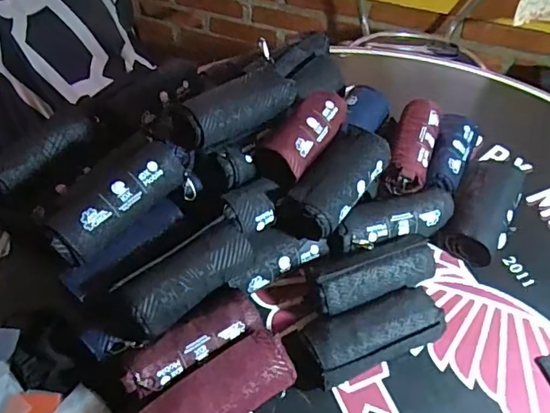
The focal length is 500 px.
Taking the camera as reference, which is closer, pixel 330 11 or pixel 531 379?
pixel 531 379

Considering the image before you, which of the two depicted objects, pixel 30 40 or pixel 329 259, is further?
pixel 30 40

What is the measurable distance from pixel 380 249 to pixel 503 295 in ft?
0.550

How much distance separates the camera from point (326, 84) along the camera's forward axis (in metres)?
0.717

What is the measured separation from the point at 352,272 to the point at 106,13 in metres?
1.115

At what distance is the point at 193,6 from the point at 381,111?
103.3cm

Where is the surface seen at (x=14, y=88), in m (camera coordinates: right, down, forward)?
(-0.621, -0.281, 1.195)

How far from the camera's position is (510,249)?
650mm

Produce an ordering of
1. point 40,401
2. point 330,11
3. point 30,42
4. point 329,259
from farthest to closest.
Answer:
1. point 330,11
2. point 30,42
3. point 329,259
4. point 40,401

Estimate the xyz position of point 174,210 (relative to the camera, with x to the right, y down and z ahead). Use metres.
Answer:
(-0.114, 0.005, 0.571)

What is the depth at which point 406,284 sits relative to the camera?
570 mm

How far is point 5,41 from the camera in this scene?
1.244 m

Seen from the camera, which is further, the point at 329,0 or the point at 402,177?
the point at 329,0

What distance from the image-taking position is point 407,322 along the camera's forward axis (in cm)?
52.8

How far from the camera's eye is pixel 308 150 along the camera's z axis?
574 mm

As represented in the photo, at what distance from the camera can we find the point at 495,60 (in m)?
1.296

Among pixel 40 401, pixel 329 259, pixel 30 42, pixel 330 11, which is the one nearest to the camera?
pixel 40 401

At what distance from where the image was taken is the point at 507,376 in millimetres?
545

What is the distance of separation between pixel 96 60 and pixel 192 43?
408 mm

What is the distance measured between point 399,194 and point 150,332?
0.350 meters

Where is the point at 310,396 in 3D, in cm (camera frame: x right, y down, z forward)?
(3.7, 19.9, 52.5)

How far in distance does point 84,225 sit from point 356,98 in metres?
0.393

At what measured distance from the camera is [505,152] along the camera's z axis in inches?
29.99
